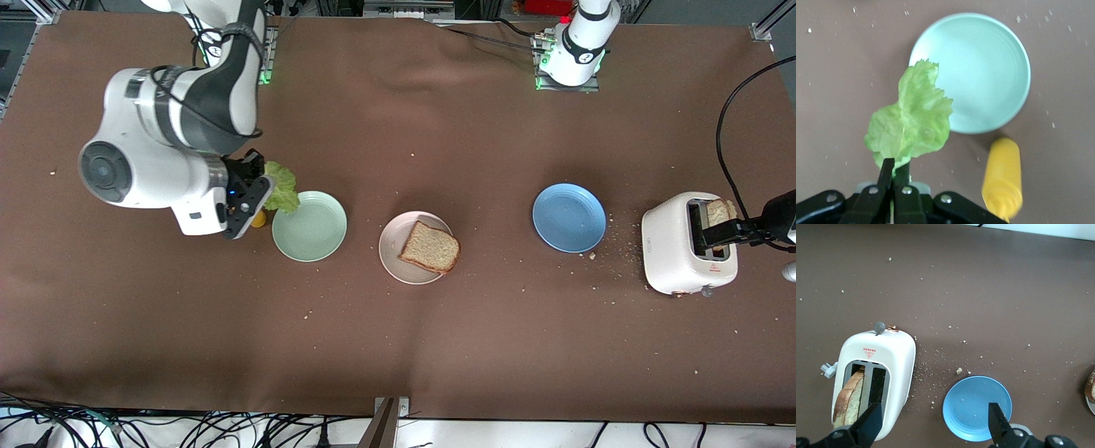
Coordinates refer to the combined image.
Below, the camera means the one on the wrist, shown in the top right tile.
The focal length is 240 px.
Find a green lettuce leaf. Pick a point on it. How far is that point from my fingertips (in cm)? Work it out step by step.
Where the fingertips would meet: pixel (897, 173), depth: about 16.4 cm
Green lettuce leaf: pixel (910, 119), depth: about 15.7 cm
Forward = object depth - fingertip depth = 15.7 - 16.4 = -0.7 cm
Right of the fingertips: about 0.9 cm
Down from the fingertips: about -3.8 cm
Total distance = sqrt(forward^2 + right^2 + down^2) = sqrt((-0.7)^2 + 0.9^2 + (-3.8)^2) = 4.0 cm
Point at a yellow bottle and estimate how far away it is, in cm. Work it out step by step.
Location: (1002, 175)
Edge pixels: (983, 180), (1021, 180)
Size in the image = 1021 - 983 = 38 px
Real size: about 4.9 cm
Depth = focal length * real size / size in the image = 240 * 4.9 / 38 = 30.9 cm
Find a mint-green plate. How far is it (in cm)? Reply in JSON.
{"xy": [979, 73], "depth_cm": 40.3}
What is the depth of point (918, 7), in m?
0.422
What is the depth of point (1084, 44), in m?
0.343
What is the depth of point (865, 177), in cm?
56.0
